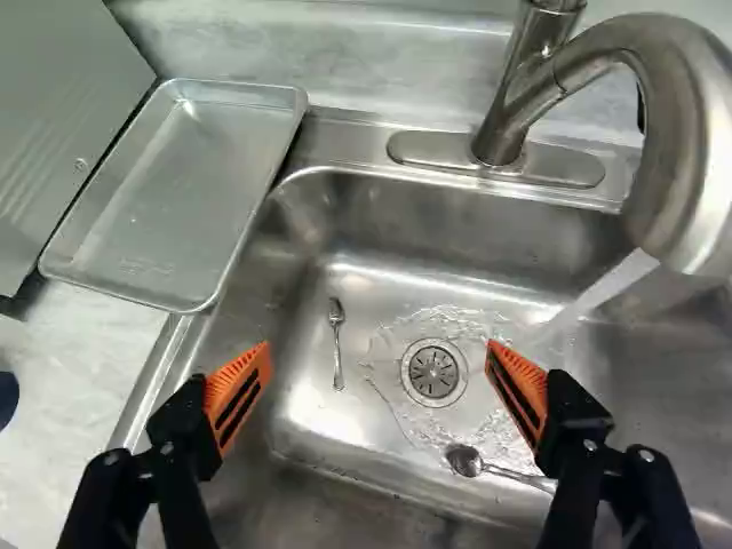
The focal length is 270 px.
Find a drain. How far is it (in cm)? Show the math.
Position in the image: (432, 365)
Opposite edges: (434, 339), (434, 406)
Size in pixels = 406 - 339 = 67 px
Real size ≈ 10.6 cm
Distance = focal length · real size / size in pixels = 270 · 10.6 / 67 = 42.7 cm
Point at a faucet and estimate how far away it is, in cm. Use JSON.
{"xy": [677, 206], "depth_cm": 9.9}
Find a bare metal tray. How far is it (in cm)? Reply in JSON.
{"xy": [153, 235], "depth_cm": 30.0}
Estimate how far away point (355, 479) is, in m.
0.39
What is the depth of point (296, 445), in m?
0.41
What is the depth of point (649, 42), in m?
0.11
